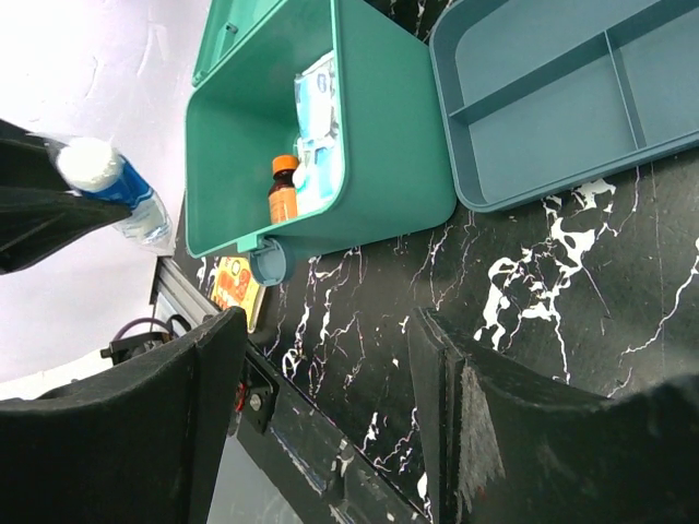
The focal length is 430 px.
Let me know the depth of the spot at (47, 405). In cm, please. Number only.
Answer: 6.4
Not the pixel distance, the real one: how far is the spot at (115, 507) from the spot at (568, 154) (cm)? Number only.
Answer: 28.8
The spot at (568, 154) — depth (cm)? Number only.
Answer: 26.8
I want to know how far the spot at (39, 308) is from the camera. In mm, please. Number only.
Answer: 669
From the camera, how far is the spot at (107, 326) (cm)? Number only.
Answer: 75.1
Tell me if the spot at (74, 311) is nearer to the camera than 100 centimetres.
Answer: yes
